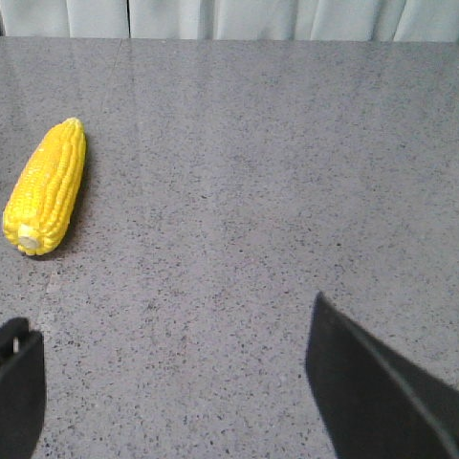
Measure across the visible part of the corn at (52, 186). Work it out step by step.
Actual size ≈ 4.9 cm
Endpoints: (21, 173), (74, 196)
Size in the image = √((74 − 21)² + (196 − 173)²) = 58 px
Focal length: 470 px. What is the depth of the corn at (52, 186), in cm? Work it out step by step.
Depth = focal length × actual size ÷ size in the image = 470 × 4.9 ÷ 58 = 39.7 cm
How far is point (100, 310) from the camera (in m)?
0.356
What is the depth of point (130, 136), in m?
0.528
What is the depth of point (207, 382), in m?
0.314
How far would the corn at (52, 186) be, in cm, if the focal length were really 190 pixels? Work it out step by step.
Depth = focal length × actual size ÷ size in the image = 190 × 4.9 ÷ 58 = 16.1 cm
